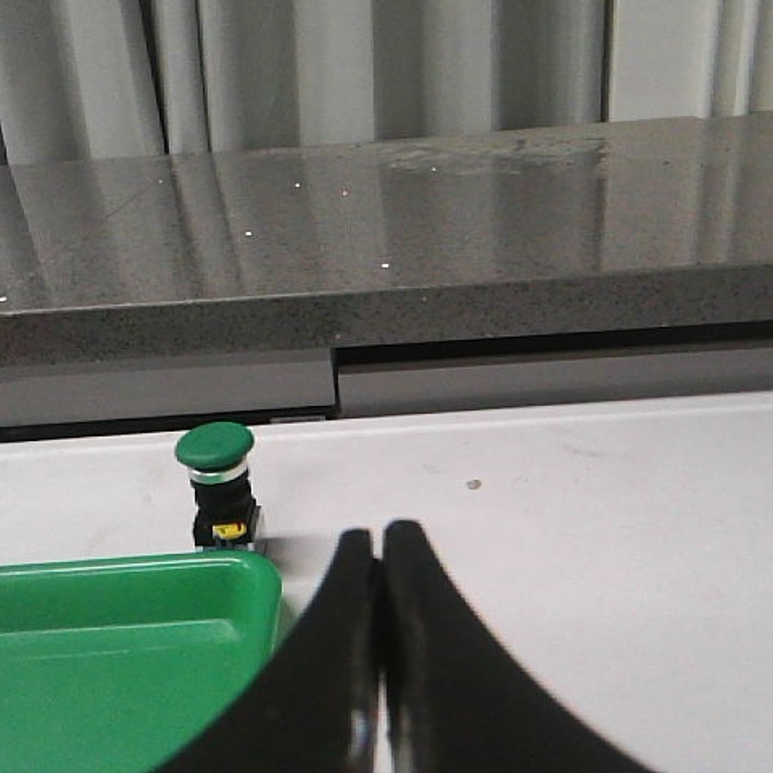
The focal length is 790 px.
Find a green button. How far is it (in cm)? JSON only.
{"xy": [211, 446], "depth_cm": 38.9}
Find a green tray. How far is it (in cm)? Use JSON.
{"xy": [86, 664], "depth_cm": 37.0}
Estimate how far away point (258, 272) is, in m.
0.569
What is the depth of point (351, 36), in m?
1.054
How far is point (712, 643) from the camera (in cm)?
35.5
